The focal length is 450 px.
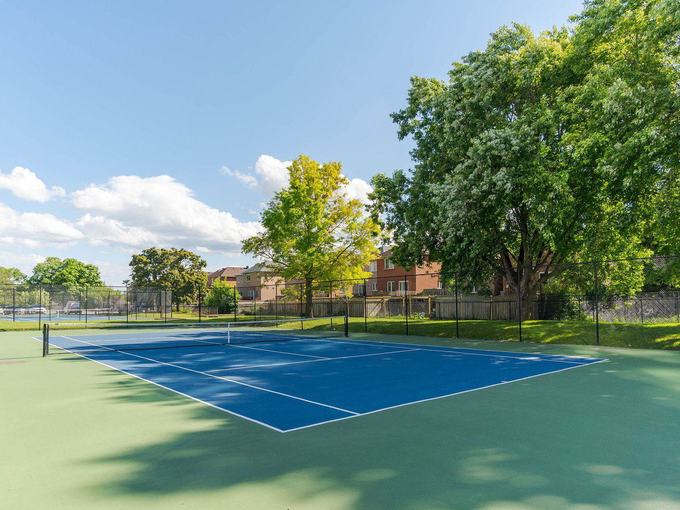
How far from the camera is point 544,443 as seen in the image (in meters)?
5.47

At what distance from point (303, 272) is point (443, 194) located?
46.8 ft

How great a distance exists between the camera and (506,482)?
4.32m

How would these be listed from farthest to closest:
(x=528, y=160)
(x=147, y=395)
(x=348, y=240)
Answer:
(x=348, y=240) → (x=528, y=160) → (x=147, y=395)

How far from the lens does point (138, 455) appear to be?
507cm

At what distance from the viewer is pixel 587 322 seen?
22263 mm

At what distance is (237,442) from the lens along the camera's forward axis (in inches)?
217

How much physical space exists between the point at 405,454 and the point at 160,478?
8.65 feet

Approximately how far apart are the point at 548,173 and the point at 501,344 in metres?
6.82

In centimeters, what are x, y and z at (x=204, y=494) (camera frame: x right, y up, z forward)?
(-124, -218, 402)

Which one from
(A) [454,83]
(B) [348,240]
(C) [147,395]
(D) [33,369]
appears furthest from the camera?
(B) [348,240]

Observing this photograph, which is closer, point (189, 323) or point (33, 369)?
point (33, 369)

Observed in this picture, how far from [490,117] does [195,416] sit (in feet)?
60.0

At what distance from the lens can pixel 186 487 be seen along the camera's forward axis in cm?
418

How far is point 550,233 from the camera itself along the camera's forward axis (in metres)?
16.9

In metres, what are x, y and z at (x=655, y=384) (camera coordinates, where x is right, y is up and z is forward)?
(6.32, -2.60, 9.18)

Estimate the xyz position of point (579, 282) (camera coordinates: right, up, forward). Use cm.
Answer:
(1581, -183, 3011)

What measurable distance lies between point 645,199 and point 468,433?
17102 mm

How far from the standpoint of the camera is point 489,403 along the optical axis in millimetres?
7593

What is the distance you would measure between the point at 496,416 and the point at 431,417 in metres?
0.97

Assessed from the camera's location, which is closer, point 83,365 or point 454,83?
point 83,365

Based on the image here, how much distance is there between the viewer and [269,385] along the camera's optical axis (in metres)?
9.32

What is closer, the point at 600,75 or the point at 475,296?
the point at 600,75
